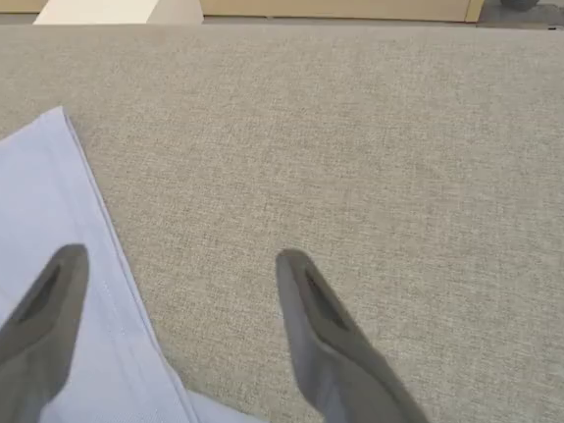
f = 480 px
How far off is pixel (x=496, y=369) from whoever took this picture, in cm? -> 22.5 cm, roughly.
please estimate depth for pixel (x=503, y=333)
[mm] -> I'd estimate 233 mm.
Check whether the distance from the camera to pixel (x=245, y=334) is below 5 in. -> Nope
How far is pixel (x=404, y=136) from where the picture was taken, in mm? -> Depth: 298 mm.
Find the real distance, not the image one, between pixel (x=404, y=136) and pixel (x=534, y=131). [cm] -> Close to 6.5 cm.
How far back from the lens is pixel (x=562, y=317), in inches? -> About 9.3 in from the camera.
